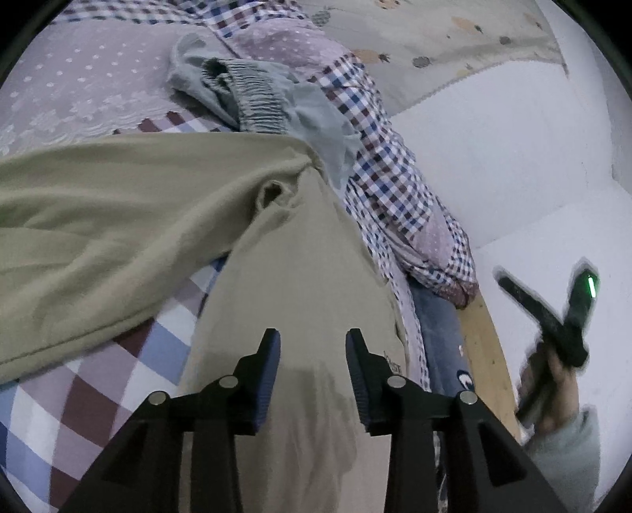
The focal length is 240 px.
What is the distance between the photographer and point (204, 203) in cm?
15.3

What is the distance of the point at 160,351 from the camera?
0.10 metres

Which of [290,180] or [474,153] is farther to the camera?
[474,153]

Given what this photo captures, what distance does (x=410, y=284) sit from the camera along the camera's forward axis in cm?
113.7

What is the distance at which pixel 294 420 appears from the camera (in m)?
0.16

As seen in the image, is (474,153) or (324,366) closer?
(324,366)

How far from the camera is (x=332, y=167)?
1.471 ft

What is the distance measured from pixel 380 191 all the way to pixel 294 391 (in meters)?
0.71

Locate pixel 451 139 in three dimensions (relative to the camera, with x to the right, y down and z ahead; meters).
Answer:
(0.733, -0.700, 0.976)

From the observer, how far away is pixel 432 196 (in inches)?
34.42

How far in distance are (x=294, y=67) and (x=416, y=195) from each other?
58.0cm

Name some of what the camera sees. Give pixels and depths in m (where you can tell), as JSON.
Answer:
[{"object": "wooden bed rail", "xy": [481, 347], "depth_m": 1.018}, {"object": "pale green sleeve", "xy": [569, 457]}, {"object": "checked bed cover", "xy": [94, 394]}, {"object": "small-checked cloth", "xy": [395, 173], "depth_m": 0.702}]

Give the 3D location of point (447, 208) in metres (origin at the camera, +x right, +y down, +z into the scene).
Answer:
(0.814, -0.388, 1.256)

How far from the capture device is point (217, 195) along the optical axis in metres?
0.16

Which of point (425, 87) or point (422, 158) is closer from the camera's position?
point (425, 87)

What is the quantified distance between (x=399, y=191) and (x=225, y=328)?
75.4cm

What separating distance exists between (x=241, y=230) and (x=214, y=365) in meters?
0.12

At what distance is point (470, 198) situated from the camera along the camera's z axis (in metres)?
1.19
